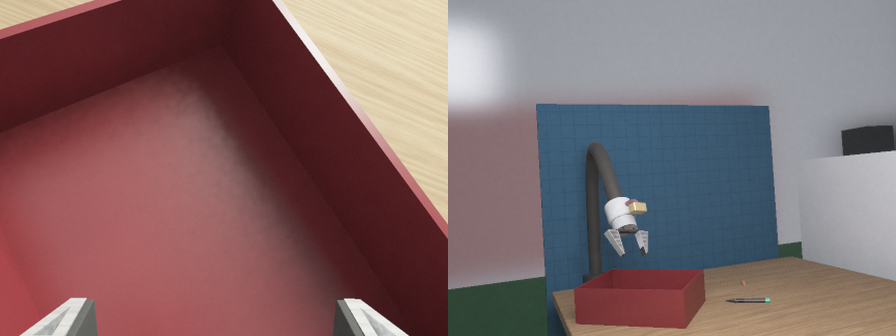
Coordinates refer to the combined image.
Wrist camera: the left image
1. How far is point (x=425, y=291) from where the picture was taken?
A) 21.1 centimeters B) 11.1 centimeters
A) 21.1 centimeters
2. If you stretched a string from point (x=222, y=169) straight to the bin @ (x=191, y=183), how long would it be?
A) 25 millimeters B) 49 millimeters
A) 25 millimeters
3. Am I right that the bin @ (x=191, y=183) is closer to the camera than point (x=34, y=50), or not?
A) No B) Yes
A) No
